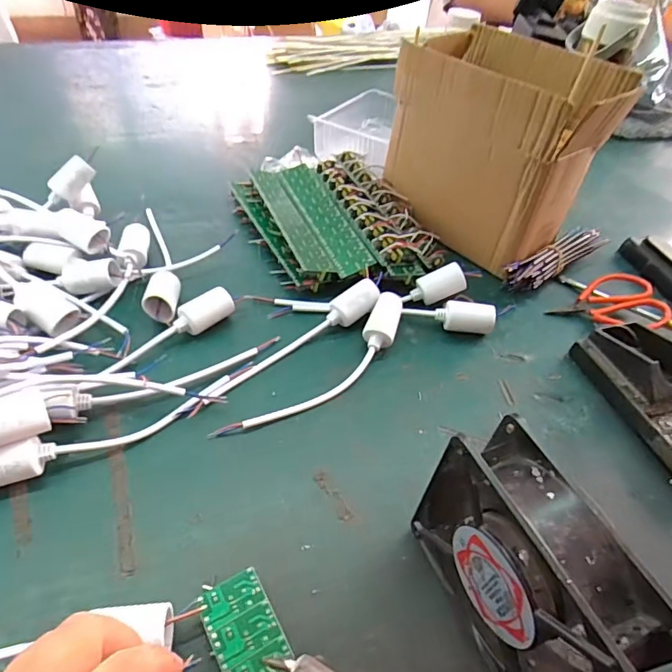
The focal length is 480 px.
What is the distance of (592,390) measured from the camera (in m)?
0.43

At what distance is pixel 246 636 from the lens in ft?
0.87

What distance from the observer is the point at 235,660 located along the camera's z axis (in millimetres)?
256

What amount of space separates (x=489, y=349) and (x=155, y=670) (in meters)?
0.36

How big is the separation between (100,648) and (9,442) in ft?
0.53

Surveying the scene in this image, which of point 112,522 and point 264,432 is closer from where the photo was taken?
point 112,522

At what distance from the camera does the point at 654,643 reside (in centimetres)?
20.2

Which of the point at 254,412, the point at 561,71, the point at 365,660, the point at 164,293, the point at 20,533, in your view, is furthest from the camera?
the point at 561,71

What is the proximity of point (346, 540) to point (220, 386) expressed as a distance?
154 millimetres

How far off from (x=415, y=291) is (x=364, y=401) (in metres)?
0.14

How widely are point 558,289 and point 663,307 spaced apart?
0.323 feet

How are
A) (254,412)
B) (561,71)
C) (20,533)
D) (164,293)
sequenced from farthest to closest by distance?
(561,71)
(164,293)
(254,412)
(20,533)

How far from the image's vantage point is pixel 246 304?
46.5 cm

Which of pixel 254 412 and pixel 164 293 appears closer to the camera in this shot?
pixel 254 412

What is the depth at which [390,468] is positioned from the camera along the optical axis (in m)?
0.36

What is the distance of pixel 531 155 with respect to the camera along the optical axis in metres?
0.43

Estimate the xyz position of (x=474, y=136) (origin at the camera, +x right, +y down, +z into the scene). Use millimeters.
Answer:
(133, -192, 465)

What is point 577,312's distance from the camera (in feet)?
1.64

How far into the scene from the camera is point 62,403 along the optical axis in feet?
1.13

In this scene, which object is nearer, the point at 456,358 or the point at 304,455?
the point at 304,455

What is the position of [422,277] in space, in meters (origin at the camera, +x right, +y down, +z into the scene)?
(0.086, -0.058, 0.480)

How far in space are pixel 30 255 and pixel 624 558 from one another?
517 millimetres

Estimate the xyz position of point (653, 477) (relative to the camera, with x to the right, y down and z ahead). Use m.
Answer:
(0.247, 0.110, 0.376)
